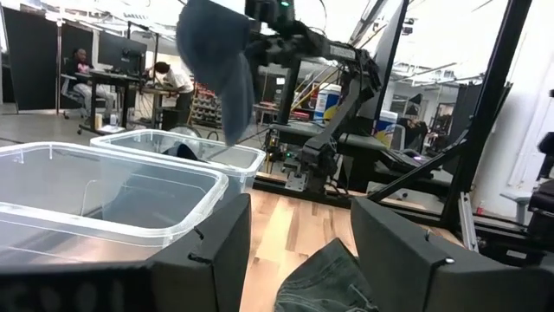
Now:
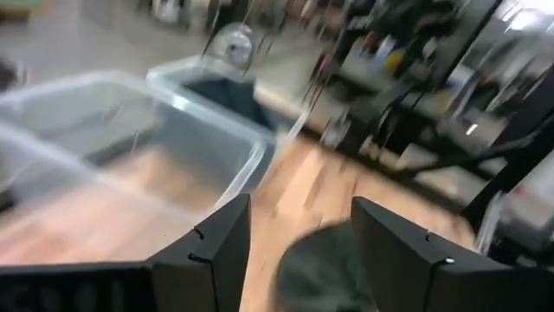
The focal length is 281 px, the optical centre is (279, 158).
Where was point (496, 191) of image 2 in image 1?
[459, 193]
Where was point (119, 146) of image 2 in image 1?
hidden
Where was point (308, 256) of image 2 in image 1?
[303, 290]
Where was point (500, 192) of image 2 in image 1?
[463, 193]
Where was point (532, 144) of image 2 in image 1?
[468, 140]
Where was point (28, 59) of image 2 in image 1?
out of view
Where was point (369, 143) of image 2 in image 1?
[331, 183]
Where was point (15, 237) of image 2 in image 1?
out of view
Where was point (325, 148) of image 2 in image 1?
[292, 196]
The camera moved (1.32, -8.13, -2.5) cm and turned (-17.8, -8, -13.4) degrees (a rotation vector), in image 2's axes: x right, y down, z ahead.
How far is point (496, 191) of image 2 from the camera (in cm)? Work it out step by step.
Same point in image 1: (459, 193)
Lens distortion: small
With the camera's turn undone = (459, 193) rotated by (17.8, 8, 13.4) degrees = (512, 155)
Disparity in y = 155 - 191 = -36 px
Pixels from centre = 155 - 158 = -3 px
Depth = (focal length · move down - pixels from centre · move ahead) / disparity = (281 · (-8.13) - (-3) · (-2.5)) / (-36) = (-2284.53 - 7.5) / (-36) = -2292.03 / (-36) = 63.7 cm
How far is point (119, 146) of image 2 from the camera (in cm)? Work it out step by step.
Same point in image 1: hidden, so can't triangulate
Depth by eye ≈ 45.3 cm
